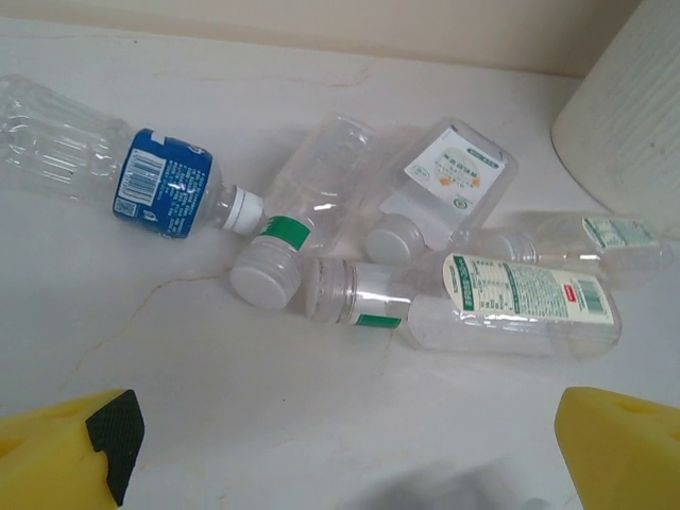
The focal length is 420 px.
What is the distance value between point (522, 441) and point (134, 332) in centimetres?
25.2

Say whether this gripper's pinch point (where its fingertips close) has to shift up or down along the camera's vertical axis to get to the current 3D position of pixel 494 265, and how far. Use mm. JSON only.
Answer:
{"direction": "up", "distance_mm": 28}

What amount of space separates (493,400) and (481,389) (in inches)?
0.40

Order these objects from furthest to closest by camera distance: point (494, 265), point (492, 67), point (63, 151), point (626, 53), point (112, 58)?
point (492, 67) → point (626, 53) → point (112, 58) → point (494, 265) → point (63, 151)

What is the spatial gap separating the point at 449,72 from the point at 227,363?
468mm

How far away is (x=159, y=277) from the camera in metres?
0.27

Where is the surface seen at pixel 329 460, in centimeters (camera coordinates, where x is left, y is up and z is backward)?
(0.6, -11.5, -23.2)

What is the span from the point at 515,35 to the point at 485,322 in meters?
0.48

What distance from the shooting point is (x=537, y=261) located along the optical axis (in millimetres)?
317

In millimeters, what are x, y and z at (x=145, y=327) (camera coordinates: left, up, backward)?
(115, -43, -244)

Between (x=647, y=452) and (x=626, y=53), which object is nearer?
(x=647, y=452)

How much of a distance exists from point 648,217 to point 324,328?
0.39m

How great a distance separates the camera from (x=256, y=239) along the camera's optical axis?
0.833 ft

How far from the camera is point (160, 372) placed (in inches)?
9.16

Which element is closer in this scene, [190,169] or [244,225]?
[190,169]

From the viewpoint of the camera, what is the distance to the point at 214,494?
0.21 metres

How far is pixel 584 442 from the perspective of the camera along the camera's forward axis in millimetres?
83

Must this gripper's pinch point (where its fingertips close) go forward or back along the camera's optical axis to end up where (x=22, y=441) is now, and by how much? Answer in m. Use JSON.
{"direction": "back", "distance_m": 0.023}

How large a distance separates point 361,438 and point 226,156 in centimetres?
23.7

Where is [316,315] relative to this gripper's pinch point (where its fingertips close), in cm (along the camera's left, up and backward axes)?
(1.6, -0.1, -15.7)

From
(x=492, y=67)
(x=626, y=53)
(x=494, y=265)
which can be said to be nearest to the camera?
(x=494, y=265)

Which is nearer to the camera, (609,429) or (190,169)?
(609,429)

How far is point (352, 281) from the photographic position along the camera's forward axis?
253 mm

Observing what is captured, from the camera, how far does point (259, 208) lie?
0.936 ft

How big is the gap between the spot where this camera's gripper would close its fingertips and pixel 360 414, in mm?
169

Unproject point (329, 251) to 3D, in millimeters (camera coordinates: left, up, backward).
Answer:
(7, 2, -285)

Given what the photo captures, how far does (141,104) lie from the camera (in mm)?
349
